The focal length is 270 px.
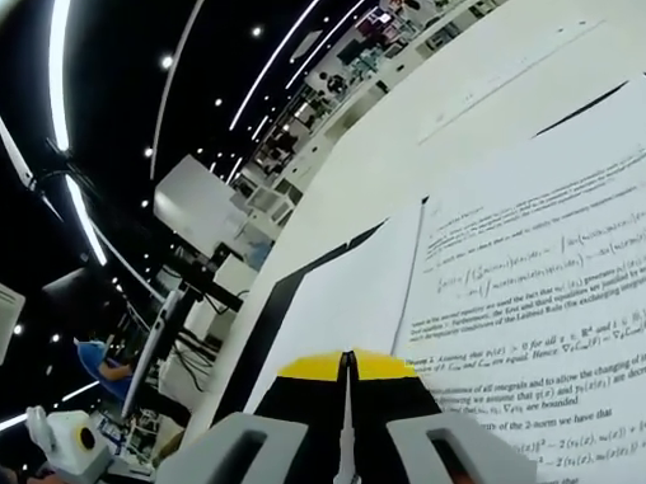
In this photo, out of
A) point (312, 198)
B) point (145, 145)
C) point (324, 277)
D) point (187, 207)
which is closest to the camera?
point (324, 277)

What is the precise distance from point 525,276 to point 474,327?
0.03m

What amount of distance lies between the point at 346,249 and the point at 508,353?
0.680 ft

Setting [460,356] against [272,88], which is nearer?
[460,356]

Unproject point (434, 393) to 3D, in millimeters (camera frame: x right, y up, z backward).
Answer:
(43, -61, -89)

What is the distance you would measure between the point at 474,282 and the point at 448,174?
12.0 cm

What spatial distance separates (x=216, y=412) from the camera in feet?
0.95

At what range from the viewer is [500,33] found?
28.8cm

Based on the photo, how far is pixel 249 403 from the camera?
0.745ft

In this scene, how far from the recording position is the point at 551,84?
129 mm

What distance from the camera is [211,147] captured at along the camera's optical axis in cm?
508.5

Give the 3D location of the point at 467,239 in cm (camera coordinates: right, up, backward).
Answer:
(7.6, 0.1, -12.7)

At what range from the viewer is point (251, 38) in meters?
3.42

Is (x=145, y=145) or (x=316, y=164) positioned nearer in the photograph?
(x=316, y=164)

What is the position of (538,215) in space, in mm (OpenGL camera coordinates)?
(96, 12, -92)

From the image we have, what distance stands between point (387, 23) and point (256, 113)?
10.747 feet

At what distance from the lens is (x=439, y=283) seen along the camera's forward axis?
0.13 m

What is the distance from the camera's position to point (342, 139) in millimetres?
918

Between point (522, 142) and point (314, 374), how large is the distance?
0.557 ft

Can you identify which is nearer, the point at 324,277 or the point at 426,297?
the point at 426,297

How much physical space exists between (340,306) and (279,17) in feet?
16.59

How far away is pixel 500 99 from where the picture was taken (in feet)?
0.61

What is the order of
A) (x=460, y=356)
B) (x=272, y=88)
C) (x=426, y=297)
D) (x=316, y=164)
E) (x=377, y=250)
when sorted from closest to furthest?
(x=460, y=356) → (x=426, y=297) → (x=377, y=250) → (x=316, y=164) → (x=272, y=88)
